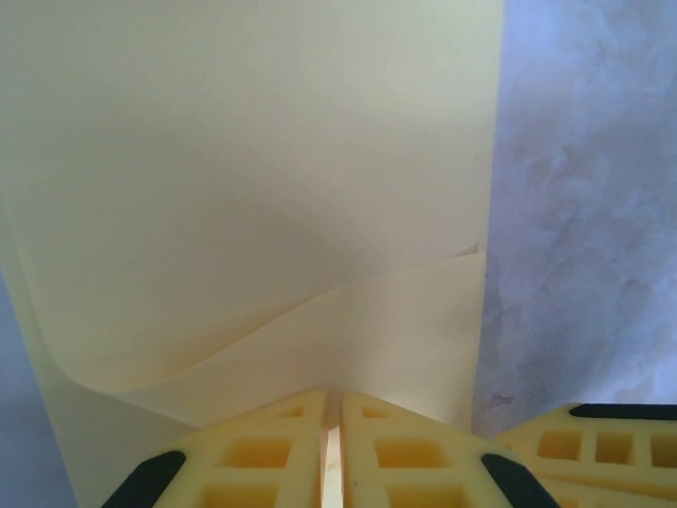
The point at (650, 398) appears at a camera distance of 17.8 cm.
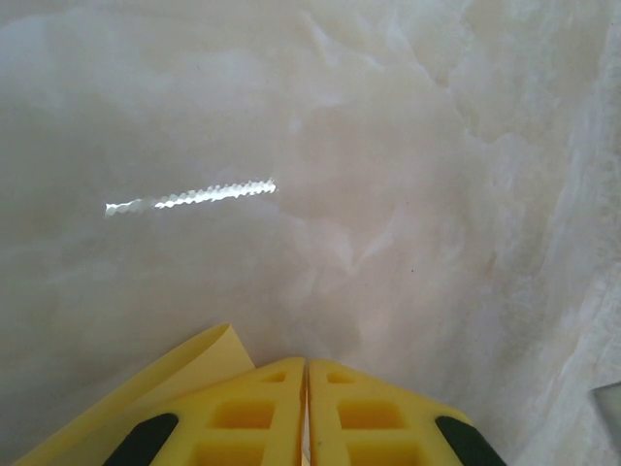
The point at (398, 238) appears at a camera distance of 11.1 cm.
